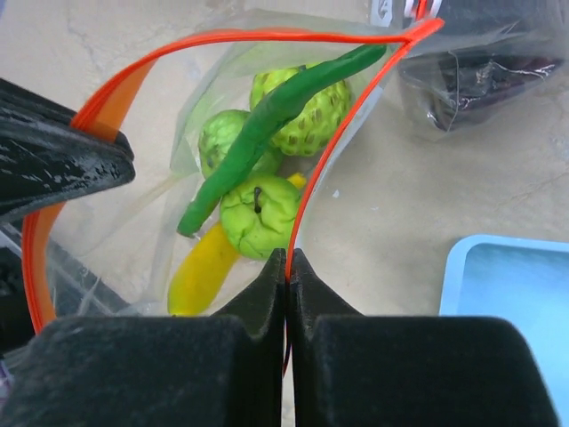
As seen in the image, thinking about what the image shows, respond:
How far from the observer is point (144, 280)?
1.273ft

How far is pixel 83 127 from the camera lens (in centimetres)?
9.8

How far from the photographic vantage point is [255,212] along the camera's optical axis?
0.246 meters

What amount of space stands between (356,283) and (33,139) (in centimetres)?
27.5

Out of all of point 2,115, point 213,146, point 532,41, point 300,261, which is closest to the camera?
point 2,115

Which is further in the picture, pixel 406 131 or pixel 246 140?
pixel 406 131

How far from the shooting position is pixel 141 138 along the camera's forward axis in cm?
38.1

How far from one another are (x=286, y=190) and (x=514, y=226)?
190mm

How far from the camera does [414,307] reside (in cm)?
30.6

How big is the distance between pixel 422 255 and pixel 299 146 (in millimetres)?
145

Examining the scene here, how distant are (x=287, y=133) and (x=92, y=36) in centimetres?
30.4

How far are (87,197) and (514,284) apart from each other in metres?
0.446

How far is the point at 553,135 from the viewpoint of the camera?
0.272 meters

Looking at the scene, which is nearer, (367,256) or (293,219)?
(293,219)

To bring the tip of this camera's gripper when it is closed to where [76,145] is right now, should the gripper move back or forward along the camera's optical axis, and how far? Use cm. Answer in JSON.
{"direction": "back", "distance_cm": 5.5}

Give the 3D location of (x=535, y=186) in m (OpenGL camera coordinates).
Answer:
(0.196, 0.026, -0.276)

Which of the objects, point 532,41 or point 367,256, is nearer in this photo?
point 532,41

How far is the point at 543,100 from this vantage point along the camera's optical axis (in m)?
0.273

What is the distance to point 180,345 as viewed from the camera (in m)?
0.033

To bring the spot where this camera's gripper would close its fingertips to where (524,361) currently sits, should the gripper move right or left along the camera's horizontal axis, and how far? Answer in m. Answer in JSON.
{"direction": "right", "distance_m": 0.023}

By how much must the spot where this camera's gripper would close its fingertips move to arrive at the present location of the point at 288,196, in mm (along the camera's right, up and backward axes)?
(0, 31, -95)

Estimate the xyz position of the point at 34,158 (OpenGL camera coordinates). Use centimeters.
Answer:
(-6.9, 1.6, -9.2)

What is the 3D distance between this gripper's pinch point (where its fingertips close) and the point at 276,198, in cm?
9.8

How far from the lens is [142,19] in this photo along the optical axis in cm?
37.4

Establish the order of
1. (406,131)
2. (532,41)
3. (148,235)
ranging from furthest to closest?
1. (148,235)
2. (406,131)
3. (532,41)

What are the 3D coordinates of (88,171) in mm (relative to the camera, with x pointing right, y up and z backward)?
(-59, 14, -102)

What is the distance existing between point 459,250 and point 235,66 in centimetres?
26.1
